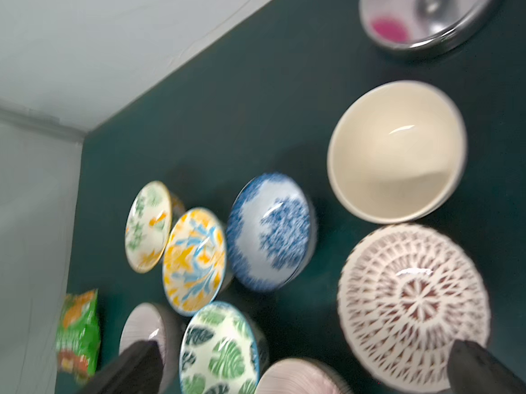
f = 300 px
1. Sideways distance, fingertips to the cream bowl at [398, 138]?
Right 10.4 centimetres
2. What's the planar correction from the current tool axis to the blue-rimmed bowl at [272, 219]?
Left 2.6 centimetres / down 9.9 centimetres
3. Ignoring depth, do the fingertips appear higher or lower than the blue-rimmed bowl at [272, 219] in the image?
Lower
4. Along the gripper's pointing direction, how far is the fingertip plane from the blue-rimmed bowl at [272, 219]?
23.8 centimetres
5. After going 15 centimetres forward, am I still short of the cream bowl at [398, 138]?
Yes
